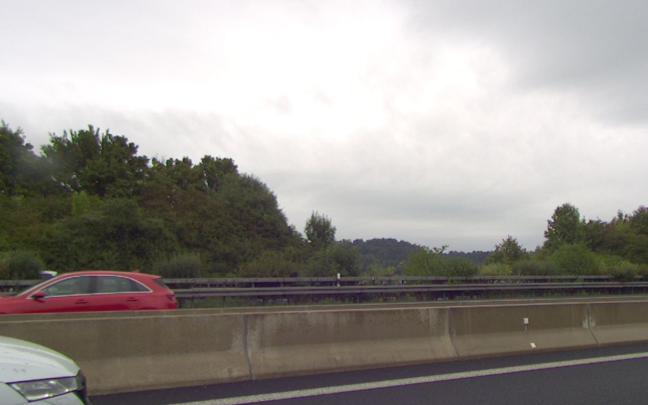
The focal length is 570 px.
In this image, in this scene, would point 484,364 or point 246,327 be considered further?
point 484,364

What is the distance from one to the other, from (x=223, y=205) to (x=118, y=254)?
1136 cm

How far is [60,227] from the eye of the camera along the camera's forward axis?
1557 inches

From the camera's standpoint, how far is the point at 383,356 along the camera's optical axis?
26.7 ft

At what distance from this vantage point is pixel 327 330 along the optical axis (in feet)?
26.3

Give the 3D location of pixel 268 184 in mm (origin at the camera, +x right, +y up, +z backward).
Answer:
(-5403, 1656, -55987)

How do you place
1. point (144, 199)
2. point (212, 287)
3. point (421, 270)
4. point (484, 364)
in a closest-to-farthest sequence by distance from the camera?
point (484, 364) < point (212, 287) < point (421, 270) < point (144, 199)

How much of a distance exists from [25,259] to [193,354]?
54.9 ft

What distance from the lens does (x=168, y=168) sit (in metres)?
57.0

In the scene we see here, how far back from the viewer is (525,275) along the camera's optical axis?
3357 centimetres

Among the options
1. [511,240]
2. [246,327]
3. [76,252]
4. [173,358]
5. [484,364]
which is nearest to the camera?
[173,358]

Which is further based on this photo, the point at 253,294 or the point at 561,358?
the point at 253,294

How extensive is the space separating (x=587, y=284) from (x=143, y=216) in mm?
31986

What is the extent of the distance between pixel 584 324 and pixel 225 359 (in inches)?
284

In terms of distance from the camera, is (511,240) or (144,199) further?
(511,240)

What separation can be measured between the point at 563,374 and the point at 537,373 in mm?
418

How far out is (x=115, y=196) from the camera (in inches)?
1660

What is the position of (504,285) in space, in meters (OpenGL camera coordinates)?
(10.33, -4.59, -32.50)

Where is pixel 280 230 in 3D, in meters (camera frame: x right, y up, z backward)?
(-3.93, -2.52, -52.68)

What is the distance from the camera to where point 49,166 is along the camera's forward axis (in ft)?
157

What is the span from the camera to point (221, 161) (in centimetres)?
5718

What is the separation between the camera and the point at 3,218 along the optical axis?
132ft

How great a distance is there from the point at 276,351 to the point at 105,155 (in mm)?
45599
